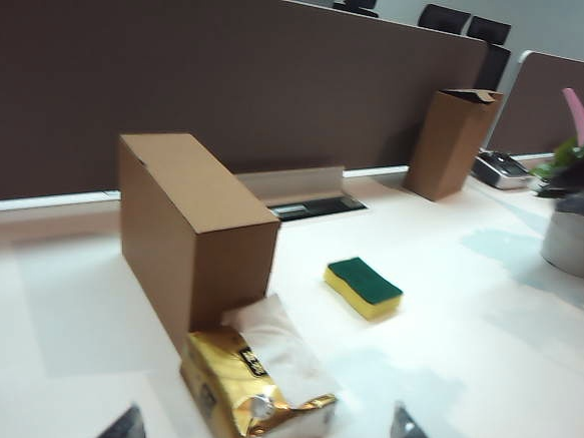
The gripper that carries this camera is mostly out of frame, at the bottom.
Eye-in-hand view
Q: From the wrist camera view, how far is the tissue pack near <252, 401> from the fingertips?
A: approx 32.6 centimetres
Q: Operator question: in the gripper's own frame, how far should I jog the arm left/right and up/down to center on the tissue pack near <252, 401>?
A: left 4.4 centimetres, then down 23.8 centimetres
